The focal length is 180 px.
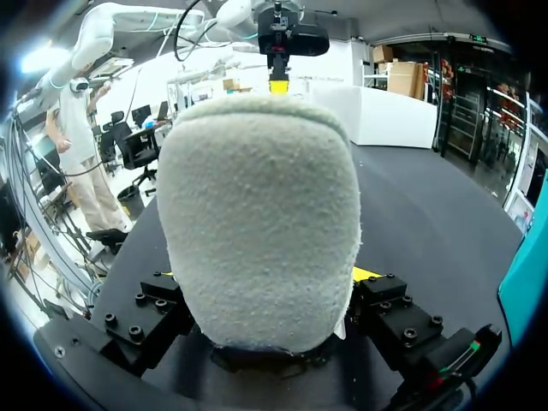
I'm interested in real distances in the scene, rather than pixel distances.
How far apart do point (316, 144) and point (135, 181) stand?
2.72 m

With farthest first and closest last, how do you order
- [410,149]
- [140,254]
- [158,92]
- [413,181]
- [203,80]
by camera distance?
[158,92], [203,80], [410,149], [413,181], [140,254]

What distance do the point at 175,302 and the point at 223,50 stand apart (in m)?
1.62

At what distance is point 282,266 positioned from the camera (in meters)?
0.05

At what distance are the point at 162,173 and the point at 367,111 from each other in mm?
425

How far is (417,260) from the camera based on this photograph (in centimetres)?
12.2

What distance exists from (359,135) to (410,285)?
0.36 meters

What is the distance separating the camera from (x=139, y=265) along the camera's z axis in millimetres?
136

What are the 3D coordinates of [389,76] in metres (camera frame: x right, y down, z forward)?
(2.240, -2.470, 2.389)

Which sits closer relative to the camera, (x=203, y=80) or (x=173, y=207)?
(x=173, y=207)

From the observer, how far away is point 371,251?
0.14m

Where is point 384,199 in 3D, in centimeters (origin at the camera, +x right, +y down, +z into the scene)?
(14.0, -0.4, 20.3)

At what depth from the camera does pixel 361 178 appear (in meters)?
0.25

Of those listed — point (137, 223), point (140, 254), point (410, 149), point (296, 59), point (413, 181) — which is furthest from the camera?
point (296, 59)

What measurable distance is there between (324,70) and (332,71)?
211 mm

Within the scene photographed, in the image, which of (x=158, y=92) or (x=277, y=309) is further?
(x=158, y=92)

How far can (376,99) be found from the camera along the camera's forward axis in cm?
31.7

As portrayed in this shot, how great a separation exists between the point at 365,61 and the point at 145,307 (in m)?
5.58

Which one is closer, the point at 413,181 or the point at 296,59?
the point at 413,181

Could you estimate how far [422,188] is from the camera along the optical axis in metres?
0.22

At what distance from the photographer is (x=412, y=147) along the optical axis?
396 millimetres

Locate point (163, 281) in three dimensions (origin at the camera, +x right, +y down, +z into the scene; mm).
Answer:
(-54, 38, 69)

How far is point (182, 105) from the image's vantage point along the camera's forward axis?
166.6 cm
